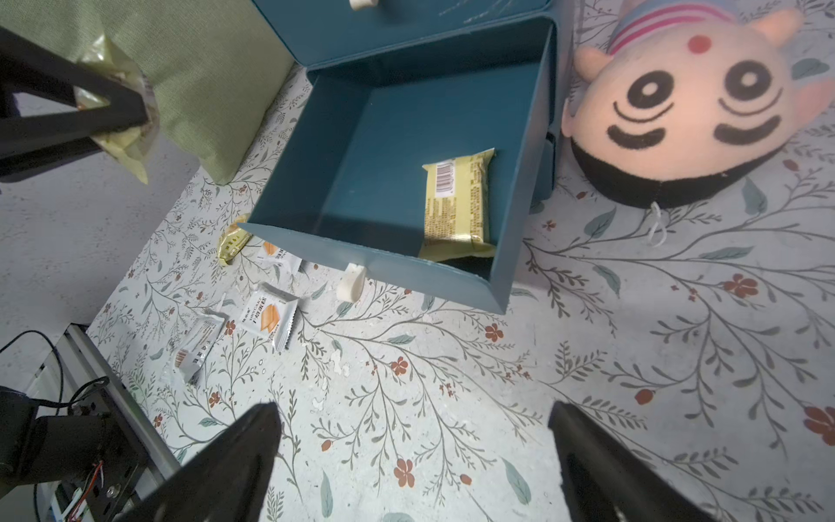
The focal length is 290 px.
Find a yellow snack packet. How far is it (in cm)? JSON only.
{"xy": [456, 180], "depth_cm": 20.9}
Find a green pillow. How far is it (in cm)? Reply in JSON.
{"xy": [212, 57], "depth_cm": 46.2}
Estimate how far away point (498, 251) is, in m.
0.13
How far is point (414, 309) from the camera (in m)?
0.28
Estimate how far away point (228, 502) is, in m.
0.08
